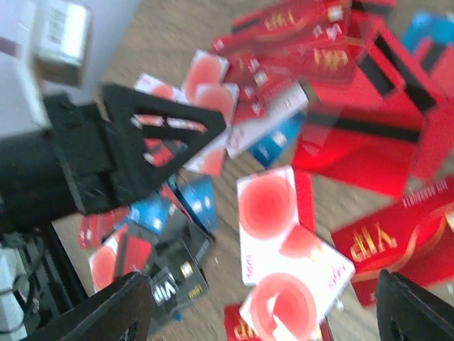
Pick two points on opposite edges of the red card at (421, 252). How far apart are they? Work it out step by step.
True span ≈ 5.2 cm
Endpoints: (399, 200), (435, 283)
Apparent span = sqrt((435 - 399)^2 + (283 - 200)^2) = 90 px
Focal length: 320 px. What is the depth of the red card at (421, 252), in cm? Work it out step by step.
Distance = focal length * true span / apparent span = 320 * 5.2 / 90 = 18.5 cm
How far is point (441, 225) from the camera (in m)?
0.185
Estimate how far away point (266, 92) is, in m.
0.274
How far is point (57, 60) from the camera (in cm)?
18.1
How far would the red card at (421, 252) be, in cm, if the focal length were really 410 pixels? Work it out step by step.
Distance = focal length * true span / apparent span = 410 * 5.2 / 90 = 23.7 cm
